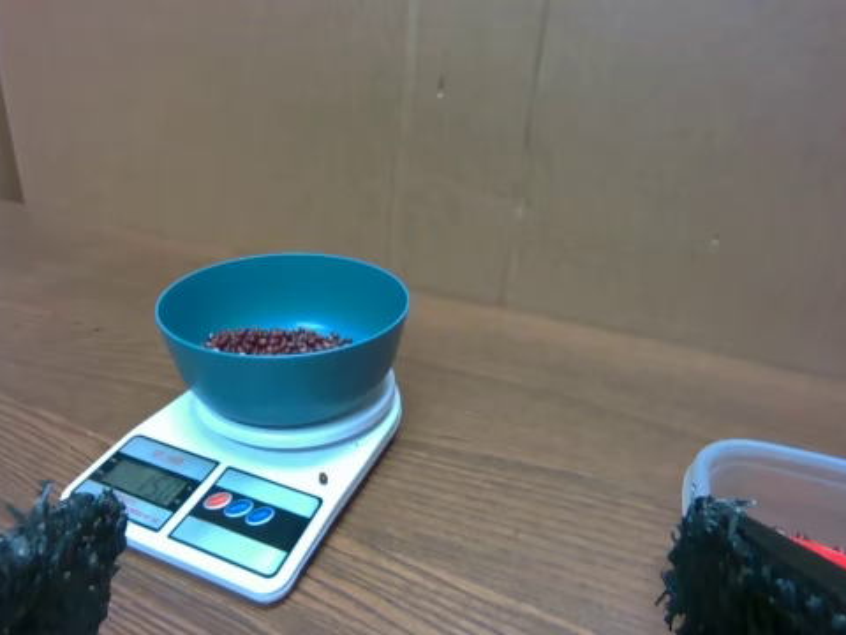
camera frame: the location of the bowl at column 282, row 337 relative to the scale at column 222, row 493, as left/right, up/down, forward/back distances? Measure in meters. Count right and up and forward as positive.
(0.01, 0.09, 0.10)
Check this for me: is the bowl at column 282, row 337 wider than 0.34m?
No
